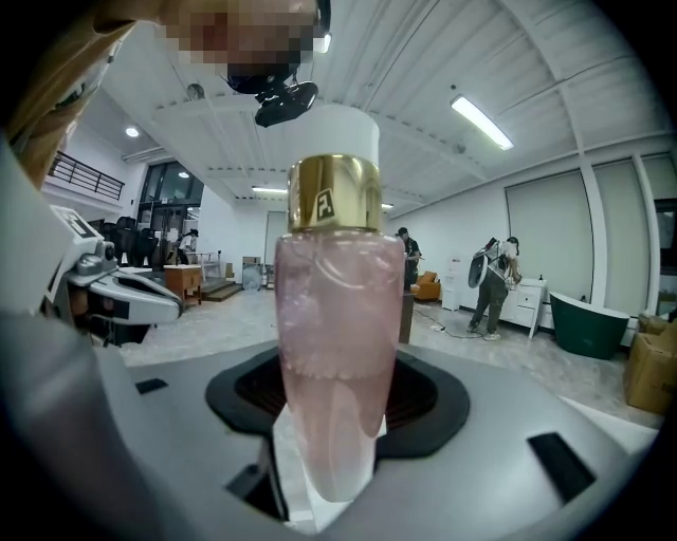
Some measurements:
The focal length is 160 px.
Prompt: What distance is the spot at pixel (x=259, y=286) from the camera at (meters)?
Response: About 4.606 meters.

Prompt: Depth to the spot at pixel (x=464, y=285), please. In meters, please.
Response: Approximately 2.836 meters.

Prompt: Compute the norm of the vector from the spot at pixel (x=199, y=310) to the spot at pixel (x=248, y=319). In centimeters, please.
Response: approx 108.6 centimeters

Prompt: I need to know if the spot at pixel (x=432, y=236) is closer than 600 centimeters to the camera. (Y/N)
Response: Y

